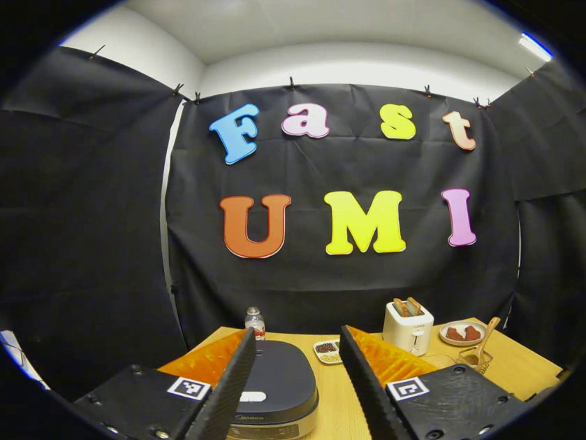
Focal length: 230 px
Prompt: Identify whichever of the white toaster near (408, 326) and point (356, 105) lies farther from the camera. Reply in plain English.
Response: Point (356, 105) is more distant.

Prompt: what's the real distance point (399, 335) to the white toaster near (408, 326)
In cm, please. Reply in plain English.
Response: About 4.2 cm, straight-line.

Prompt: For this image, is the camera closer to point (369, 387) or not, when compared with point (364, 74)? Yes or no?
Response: yes

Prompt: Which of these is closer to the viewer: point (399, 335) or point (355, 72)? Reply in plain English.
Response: Point (399, 335) sits closer.

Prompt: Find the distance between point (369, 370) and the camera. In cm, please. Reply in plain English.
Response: I'd estimate 7.3 cm.

